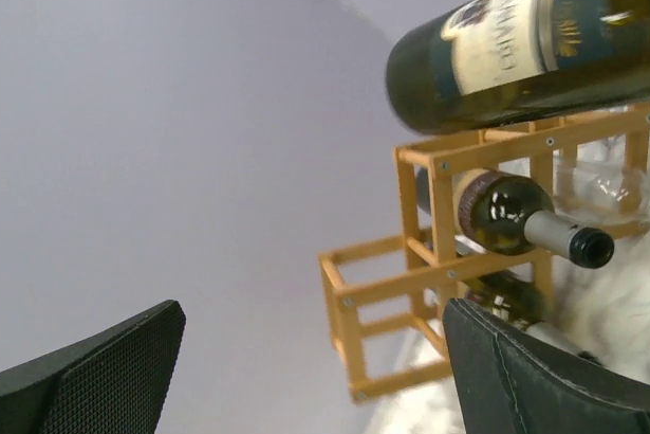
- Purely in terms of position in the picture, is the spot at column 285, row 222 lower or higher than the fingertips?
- In the picture, the spot at column 285, row 222 appears higher than the fingertips.
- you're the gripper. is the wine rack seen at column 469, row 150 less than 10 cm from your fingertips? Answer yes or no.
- No
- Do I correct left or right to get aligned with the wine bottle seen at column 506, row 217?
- The answer is right.
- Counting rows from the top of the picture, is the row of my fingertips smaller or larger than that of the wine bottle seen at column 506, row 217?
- The row number is larger for the fingertips.
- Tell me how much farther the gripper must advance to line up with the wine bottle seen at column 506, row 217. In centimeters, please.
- Close to 19.7 cm.
